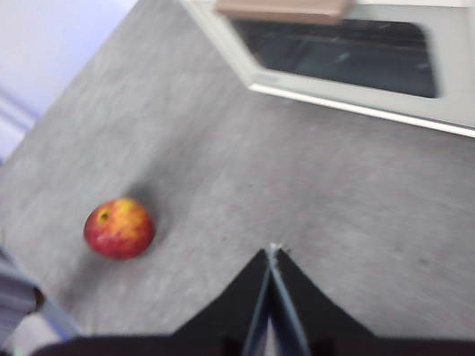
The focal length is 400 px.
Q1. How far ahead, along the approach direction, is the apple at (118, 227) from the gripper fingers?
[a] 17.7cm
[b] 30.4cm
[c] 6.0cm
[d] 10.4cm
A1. [b]

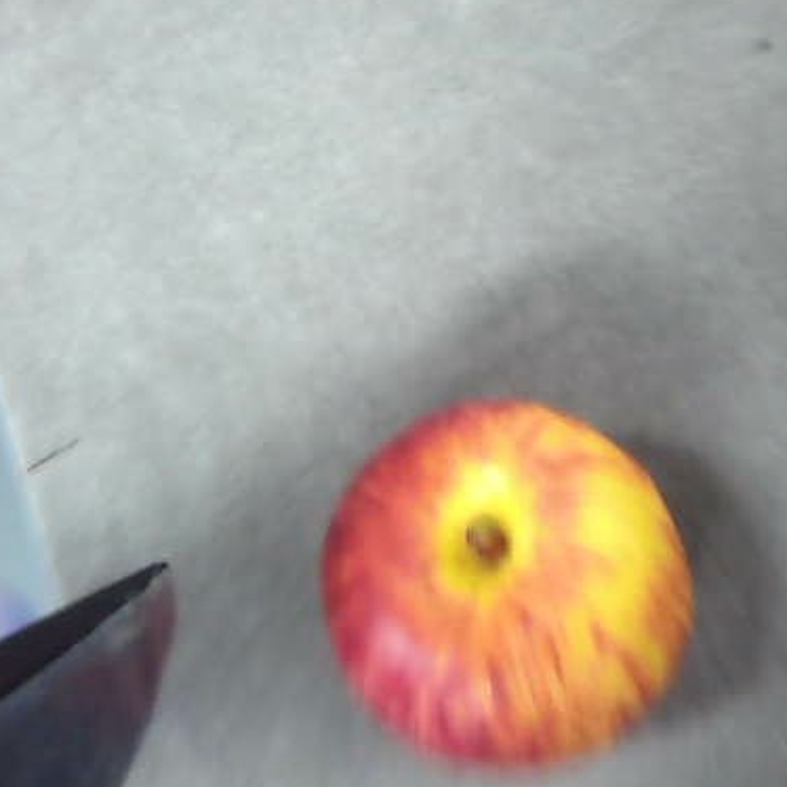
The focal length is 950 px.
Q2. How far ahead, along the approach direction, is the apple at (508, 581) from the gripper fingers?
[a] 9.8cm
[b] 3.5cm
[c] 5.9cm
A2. [b]

